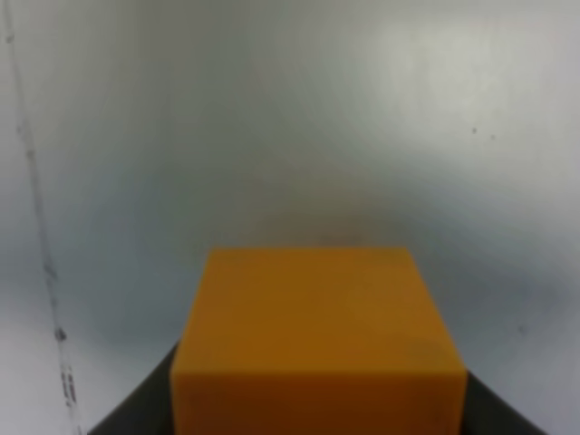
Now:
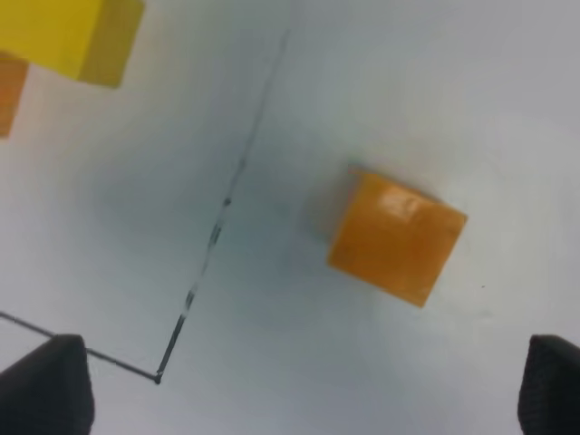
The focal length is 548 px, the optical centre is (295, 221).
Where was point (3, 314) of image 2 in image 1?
out of view
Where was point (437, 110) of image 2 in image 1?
[336, 68]
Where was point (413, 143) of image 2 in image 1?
[319, 143]
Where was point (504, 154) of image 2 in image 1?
[493, 103]
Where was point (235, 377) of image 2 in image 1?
out of view
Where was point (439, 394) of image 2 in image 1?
out of view
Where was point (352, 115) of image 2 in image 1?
[191, 134]
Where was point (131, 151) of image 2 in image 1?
out of view
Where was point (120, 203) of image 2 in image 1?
out of view
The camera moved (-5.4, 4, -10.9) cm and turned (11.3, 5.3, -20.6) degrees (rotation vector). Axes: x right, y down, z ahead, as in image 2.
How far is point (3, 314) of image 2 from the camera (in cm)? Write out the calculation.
In image 1: out of view, so can't triangulate
Depth ≈ 26.4 cm
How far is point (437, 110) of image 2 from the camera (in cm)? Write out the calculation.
In image 1: (336, 68)
Lens distortion: small
Without the rotation = (336, 68) rotated by (-11.3, -5.3, 20.6) degrees = (316, 192)
Shift in x = 316 - 437 = -121 px
Pixels from centre = 316 - 295 = 21 px
Depth = (focal length × move right - pixels from centre × move ahead) / shift = (548 × (-5.4) - 21 × (-10.9)) / (-121) = (-2959.2 - (-228.9)) / (-121) = -2730.3 / (-121) = 22.6 cm
